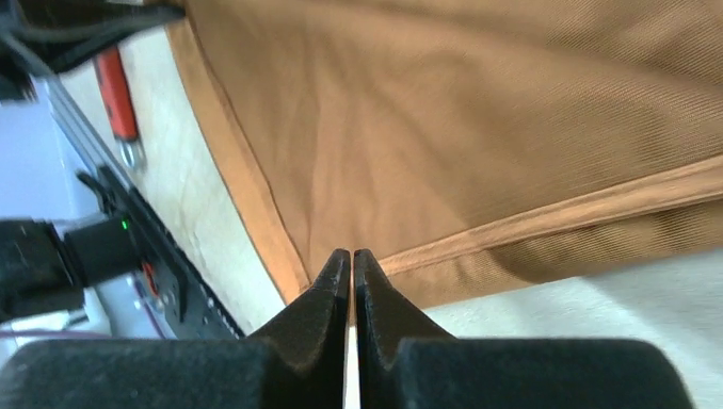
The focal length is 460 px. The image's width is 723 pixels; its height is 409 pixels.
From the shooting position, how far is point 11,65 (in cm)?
21.7

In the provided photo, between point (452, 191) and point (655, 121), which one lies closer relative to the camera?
point (655, 121)

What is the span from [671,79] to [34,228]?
1.570 feet

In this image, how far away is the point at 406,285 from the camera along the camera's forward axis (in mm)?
198

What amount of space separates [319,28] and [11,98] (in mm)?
167

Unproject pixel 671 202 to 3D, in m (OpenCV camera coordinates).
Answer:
(0.077, 0.000, 0.116)

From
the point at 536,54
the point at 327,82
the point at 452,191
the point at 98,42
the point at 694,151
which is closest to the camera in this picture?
the point at 694,151

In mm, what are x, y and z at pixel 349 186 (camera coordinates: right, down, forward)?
(-6, -8, 209)

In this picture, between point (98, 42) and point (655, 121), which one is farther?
point (98, 42)

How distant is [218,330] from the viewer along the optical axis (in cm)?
40.5

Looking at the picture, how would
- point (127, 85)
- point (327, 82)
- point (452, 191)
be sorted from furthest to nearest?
point (127, 85) > point (327, 82) > point (452, 191)

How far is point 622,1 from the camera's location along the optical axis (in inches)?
4.35

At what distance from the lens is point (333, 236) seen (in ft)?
0.753

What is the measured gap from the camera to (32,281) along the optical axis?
389 mm

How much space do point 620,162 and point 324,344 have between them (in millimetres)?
94

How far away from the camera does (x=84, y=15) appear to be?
0.687 ft

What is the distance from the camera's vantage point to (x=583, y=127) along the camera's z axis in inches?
4.96

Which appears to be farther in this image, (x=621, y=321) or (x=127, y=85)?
(x=127, y=85)

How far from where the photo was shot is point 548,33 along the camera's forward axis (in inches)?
4.93

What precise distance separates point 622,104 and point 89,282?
18.52 inches

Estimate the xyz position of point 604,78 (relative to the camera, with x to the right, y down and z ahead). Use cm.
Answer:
(6.2, -3.2, 11.8)

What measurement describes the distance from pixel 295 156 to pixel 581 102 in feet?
0.461

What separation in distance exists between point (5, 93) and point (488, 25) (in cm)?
23.4
